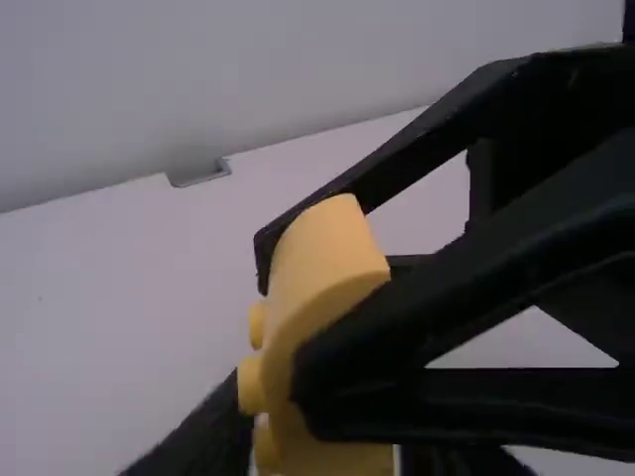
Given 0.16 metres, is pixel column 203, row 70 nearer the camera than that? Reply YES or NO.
NO
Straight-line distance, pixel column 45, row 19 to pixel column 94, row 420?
0.303 metres
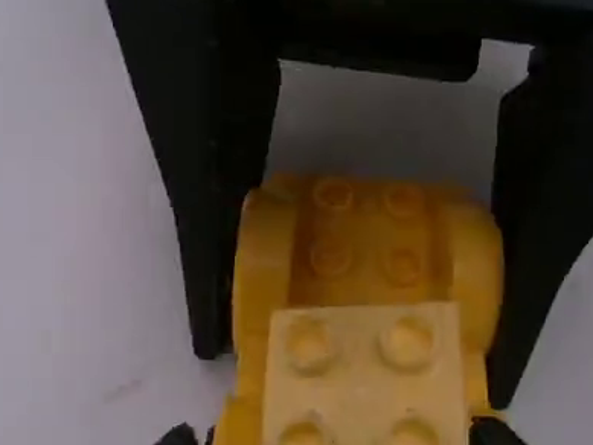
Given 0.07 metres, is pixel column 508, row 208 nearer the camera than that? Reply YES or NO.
NO
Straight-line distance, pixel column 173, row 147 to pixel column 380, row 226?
0.042 metres
